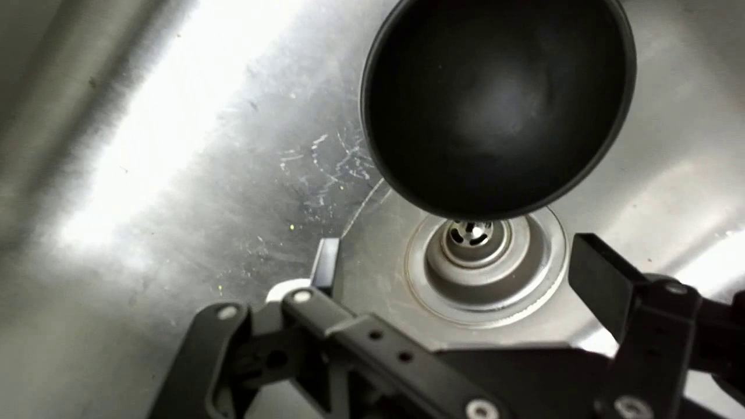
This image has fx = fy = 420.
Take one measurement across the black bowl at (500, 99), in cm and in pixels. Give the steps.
True size: about 12.3 cm
Edges: (361, 111), (627, 111)
Size in pixels = 627 - 361 = 266 px
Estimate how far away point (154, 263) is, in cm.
28.4
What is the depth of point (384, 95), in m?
0.20
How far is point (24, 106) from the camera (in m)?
0.22
